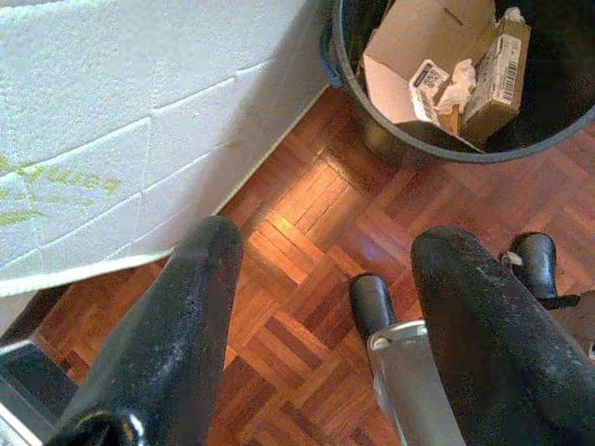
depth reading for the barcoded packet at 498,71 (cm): 47
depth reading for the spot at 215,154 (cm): 51
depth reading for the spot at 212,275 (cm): 7
